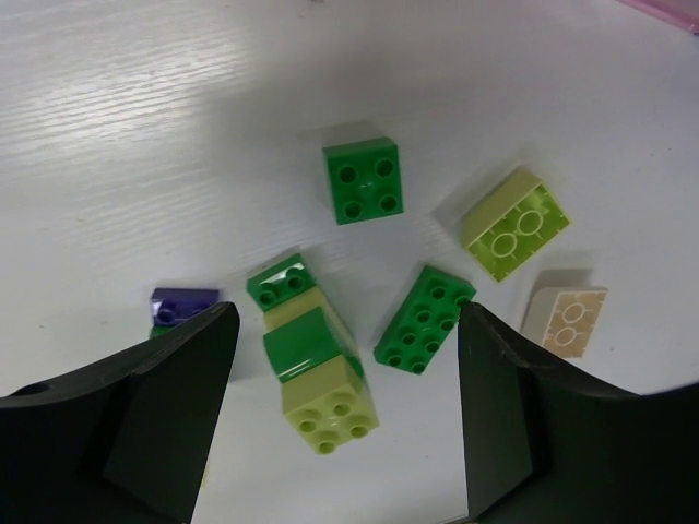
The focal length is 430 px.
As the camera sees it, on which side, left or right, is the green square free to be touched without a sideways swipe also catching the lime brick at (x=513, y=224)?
left

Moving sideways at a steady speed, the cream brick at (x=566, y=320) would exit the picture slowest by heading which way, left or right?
left

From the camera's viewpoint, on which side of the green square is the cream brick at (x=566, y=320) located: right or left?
right

